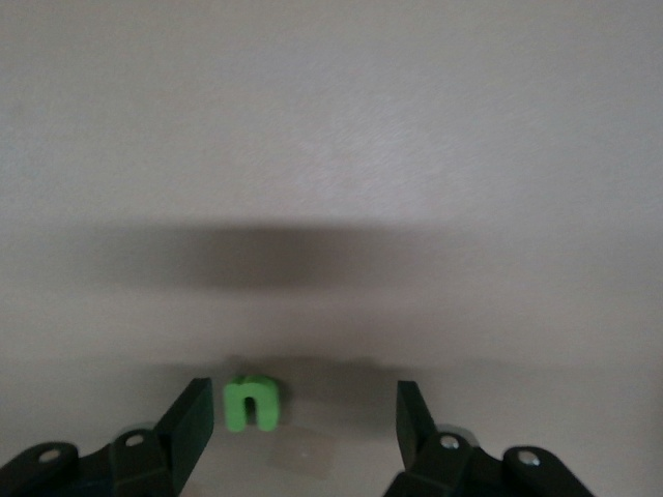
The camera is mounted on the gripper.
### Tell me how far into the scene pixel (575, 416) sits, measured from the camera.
about 190 millimetres

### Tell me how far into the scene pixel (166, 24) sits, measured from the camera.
about 172 millimetres

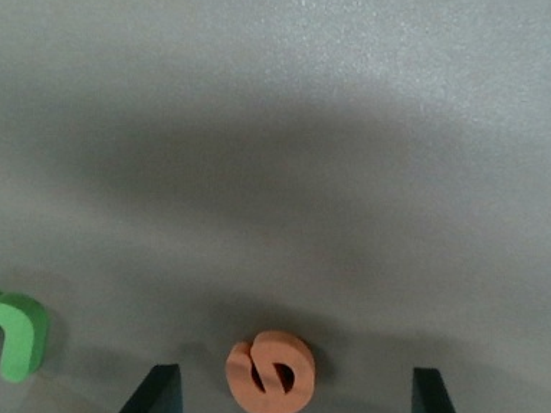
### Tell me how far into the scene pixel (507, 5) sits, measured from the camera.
about 146 millimetres

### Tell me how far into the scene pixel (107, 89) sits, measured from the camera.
about 162 millimetres

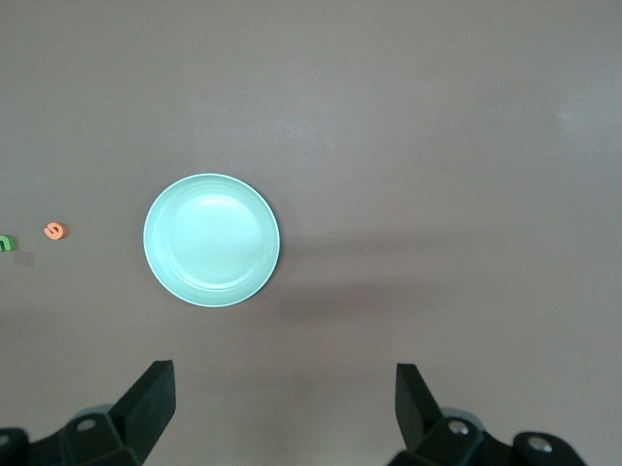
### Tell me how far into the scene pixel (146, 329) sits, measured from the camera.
about 593 millimetres

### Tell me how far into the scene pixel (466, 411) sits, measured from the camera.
about 615 millimetres

